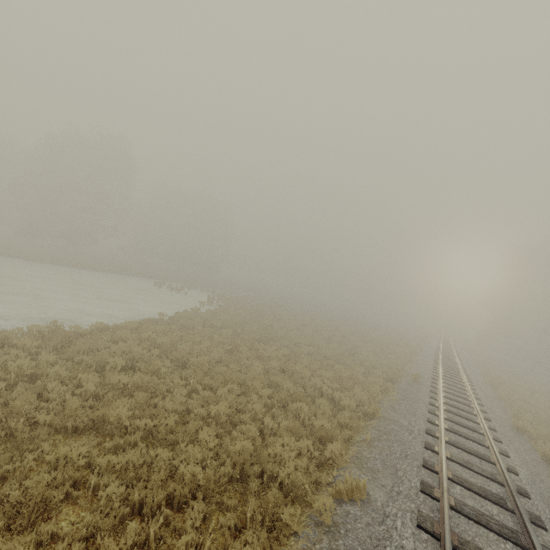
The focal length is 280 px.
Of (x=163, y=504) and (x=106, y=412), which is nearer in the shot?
(x=163, y=504)

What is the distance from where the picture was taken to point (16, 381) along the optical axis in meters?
7.45

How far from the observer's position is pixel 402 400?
12.7m

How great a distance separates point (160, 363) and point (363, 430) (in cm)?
752

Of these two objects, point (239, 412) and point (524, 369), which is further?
point (524, 369)

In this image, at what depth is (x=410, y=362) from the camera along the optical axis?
23.5 meters

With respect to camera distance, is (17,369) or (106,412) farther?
(17,369)

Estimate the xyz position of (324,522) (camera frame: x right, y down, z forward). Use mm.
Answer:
(920, 4617, 5121)

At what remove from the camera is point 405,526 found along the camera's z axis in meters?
5.23

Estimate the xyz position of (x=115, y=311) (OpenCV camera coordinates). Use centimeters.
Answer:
(-1062, 243, 1831)

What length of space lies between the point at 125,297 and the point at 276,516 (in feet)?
74.3

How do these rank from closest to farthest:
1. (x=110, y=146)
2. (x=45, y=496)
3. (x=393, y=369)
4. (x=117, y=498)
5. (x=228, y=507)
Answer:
(x=45, y=496) < (x=117, y=498) < (x=228, y=507) < (x=393, y=369) < (x=110, y=146)

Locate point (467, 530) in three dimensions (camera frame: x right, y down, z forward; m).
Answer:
(3.86, 5.13, 5.52)

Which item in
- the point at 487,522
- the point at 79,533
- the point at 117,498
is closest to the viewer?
the point at 79,533

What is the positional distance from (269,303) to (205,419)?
102 ft

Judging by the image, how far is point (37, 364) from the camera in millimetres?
8172

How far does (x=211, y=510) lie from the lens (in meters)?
5.00
